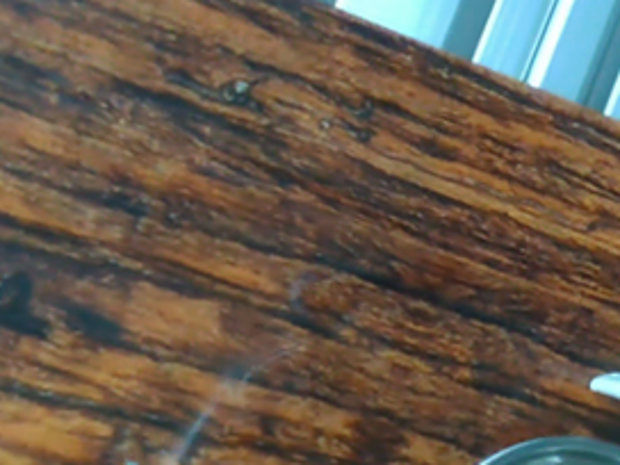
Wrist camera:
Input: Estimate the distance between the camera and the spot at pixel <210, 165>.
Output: 28.0 centimetres
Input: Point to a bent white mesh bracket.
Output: no bent white mesh bracket in this image
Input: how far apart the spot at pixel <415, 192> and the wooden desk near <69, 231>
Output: 9.0 centimetres
